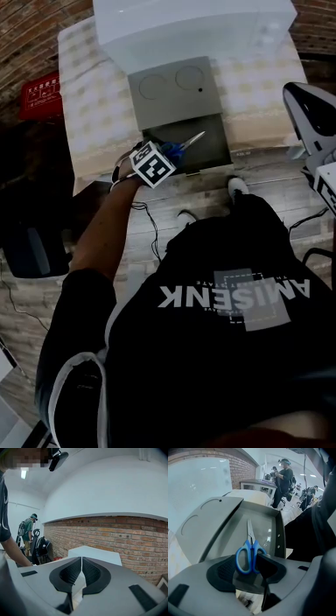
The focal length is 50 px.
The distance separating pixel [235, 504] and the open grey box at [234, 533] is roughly 9.9 centimetres.
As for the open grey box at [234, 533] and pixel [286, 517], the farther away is pixel [286, 517].
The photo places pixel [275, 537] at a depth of 14.6 centimetres.
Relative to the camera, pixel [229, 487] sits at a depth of 27.9 centimetres.
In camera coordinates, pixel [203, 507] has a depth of 12.4 centimetres.
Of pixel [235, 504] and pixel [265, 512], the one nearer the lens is pixel [235, 504].
